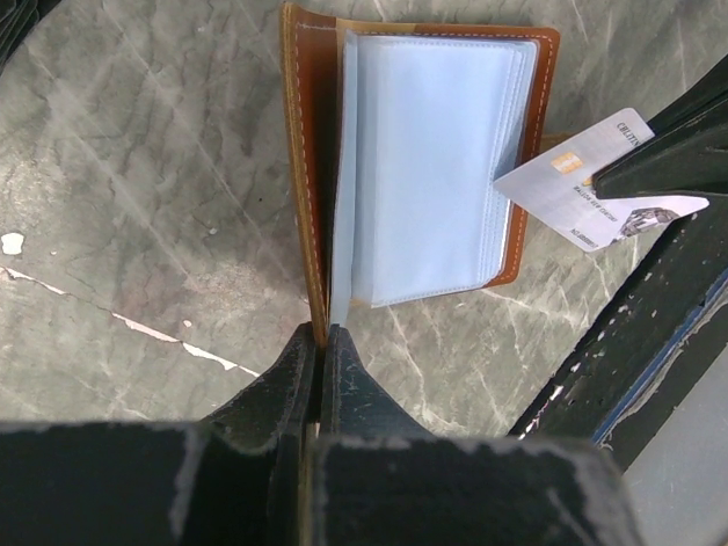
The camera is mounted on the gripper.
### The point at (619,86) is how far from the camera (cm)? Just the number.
22.5

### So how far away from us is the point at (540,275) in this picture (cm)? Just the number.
24.9

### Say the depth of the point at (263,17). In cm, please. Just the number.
15.5

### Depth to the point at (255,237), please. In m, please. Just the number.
0.181

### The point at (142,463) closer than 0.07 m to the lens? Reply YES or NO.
YES

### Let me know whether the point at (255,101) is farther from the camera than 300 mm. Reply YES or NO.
NO

